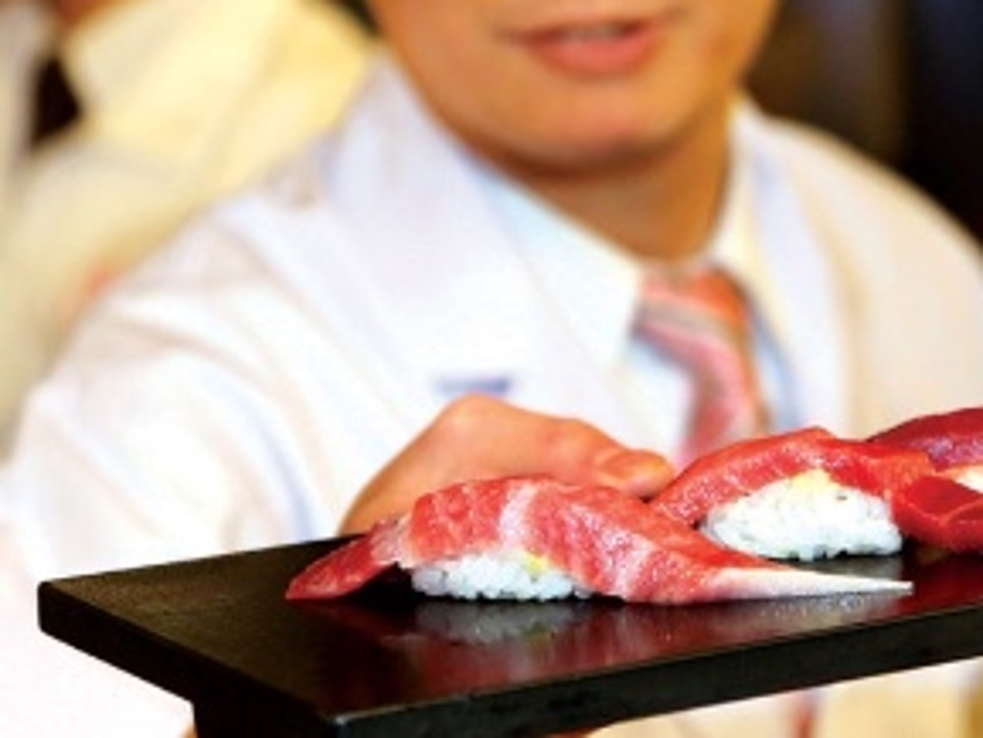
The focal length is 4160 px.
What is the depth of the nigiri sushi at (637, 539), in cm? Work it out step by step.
Opposite edges: (292, 582), (911, 586)
Physical size ≈ 13.5 cm
Size in the image = sqrt((911 - 292)^2 + (586 - 582)^2) = 619 px
Depth = focal length * physical size / size in the image = 4160 * 13.5 / 619 = 90.7 cm
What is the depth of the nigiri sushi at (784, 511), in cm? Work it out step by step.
Opposite edges: (658, 494), (899, 550)
Physical size ≈ 5.5 cm
Size in the image = sqrt((899 - 658)^2 + (550 - 494)^2) = 247 px
Depth = focal length * physical size / size in the image = 4160 * 5.5 / 247 = 92.6 cm
